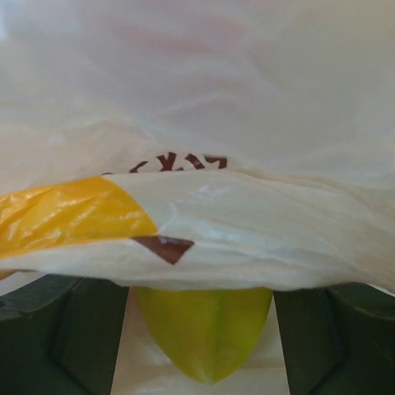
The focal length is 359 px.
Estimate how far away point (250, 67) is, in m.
0.18
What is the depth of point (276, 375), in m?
0.16
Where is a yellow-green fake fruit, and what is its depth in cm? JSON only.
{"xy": [207, 317], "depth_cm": 12.3}
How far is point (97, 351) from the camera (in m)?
0.10
